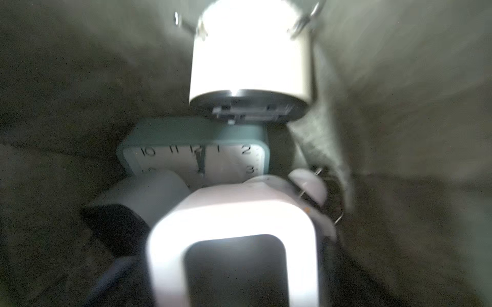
* **measured fingertip distance to the white dial located at (194, 156):** 9.9 centimetres.
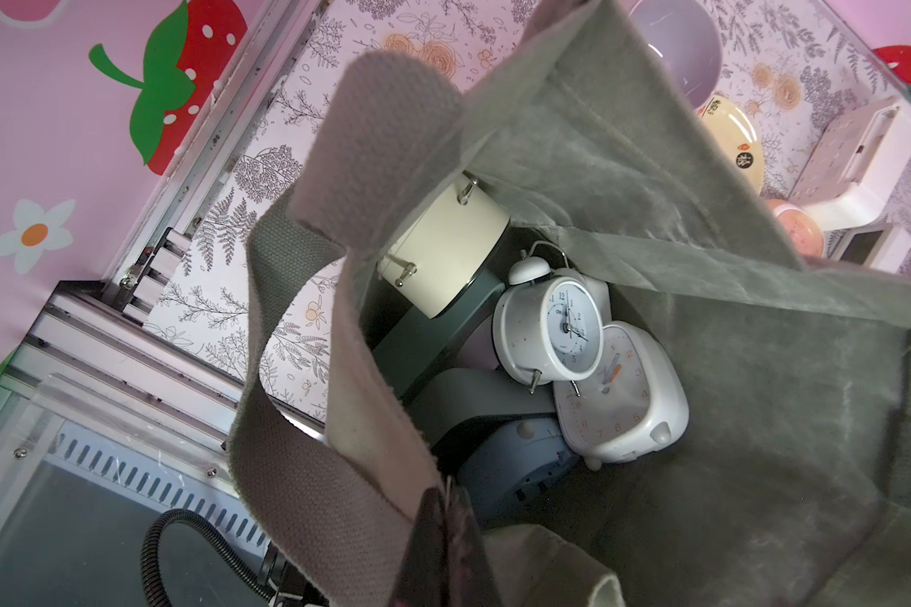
* **measured fingertip distance to the cream drum-shaped clock located at (447, 252):** 13.6 centimetres.
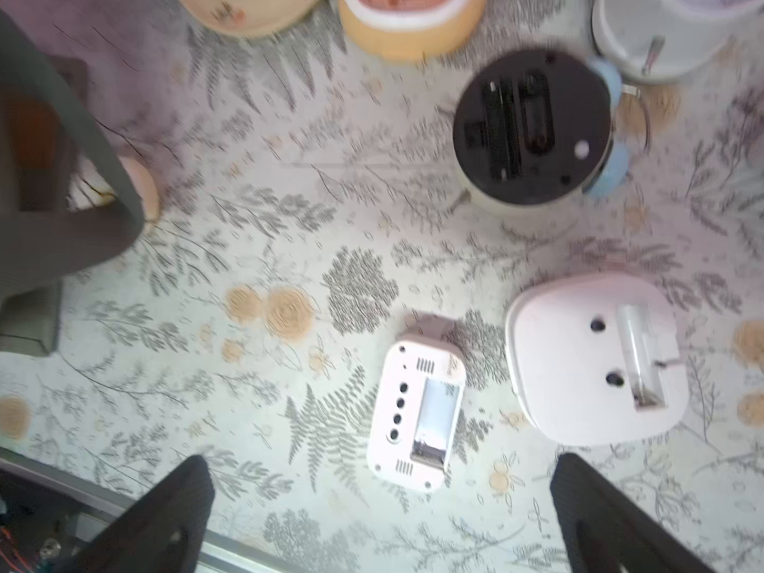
* **measured fingertip distance to the pink-filled bowl located at (409, 11):** 25.3 centimetres.
